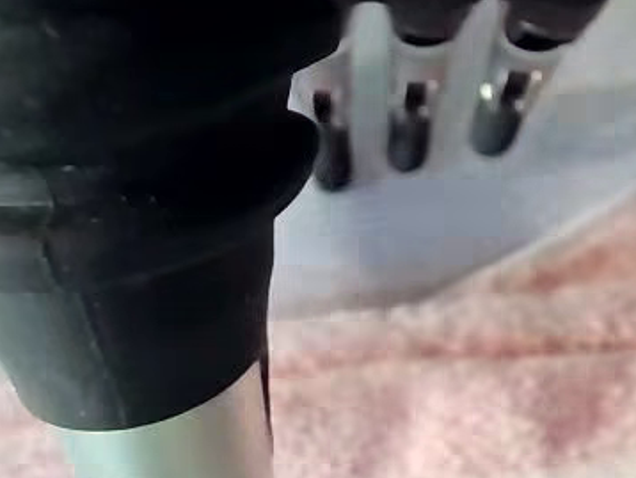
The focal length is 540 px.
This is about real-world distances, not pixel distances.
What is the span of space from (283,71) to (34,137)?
25 millimetres

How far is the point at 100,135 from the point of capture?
0.050 m

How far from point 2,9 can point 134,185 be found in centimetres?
1.8

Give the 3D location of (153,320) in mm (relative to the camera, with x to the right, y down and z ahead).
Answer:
(-19, 9, 64)

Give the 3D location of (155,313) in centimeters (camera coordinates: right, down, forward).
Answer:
(-1.9, 0.9, 6.4)

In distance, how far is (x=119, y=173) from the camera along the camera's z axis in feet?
0.182

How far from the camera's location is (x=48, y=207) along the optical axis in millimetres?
56

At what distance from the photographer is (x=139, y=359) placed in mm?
66

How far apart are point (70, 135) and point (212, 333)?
29 mm

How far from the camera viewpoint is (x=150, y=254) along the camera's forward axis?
5.8 cm

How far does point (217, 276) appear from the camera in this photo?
2.57 inches

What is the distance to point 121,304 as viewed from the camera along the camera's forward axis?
2.45 inches

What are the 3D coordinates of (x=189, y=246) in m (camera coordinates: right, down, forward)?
(-0.014, 0.001, 0.060)

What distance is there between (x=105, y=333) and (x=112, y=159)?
0.021 m

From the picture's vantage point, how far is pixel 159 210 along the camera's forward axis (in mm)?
57

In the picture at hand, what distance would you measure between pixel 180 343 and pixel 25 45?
36 mm

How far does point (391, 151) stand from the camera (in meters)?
0.171
